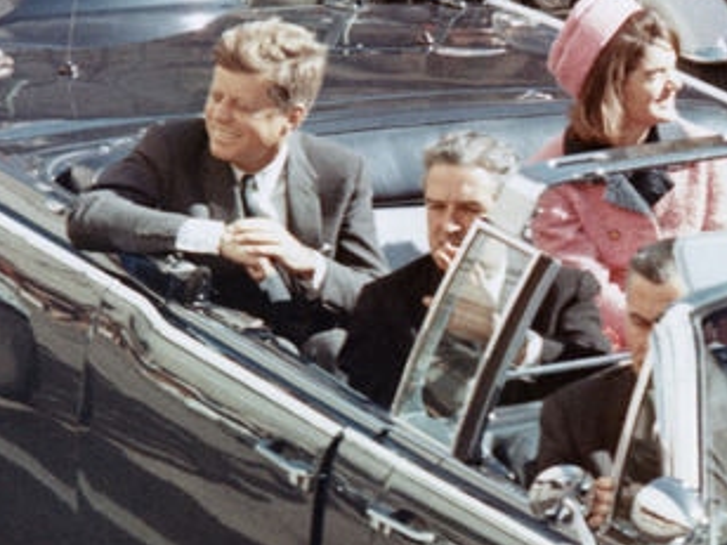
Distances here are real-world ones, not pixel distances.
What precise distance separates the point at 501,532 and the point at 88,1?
230 inches

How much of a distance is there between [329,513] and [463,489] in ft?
1.60

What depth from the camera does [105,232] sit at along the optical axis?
9926 millimetres

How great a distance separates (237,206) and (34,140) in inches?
27.0

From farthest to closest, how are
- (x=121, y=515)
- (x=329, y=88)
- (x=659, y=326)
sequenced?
(x=329, y=88) > (x=121, y=515) > (x=659, y=326)

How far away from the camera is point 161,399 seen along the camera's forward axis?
9586 millimetres

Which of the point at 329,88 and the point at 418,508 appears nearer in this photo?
the point at 418,508

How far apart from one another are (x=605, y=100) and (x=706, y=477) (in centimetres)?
293

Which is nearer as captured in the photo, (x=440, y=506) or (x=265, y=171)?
(x=440, y=506)

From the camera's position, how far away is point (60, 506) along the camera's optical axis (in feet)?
33.3

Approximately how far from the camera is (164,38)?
42.6 feet

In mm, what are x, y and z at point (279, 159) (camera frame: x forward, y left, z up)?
(10750, 172, 233)

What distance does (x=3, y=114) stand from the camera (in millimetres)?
11534

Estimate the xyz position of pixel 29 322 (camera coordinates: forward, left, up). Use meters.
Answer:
(10.25, 0.65, -0.10)

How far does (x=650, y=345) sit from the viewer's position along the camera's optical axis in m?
7.99

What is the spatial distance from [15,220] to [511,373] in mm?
2159

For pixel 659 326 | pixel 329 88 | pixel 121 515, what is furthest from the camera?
pixel 329 88

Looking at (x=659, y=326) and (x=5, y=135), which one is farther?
(x=5, y=135)

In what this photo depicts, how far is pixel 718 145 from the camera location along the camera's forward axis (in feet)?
29.6

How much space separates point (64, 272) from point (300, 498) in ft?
4.63

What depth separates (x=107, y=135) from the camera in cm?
1134

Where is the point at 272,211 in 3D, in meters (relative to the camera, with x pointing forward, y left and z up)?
(10.74, 0.19, 0.13)

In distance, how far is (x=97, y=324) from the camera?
9.95m
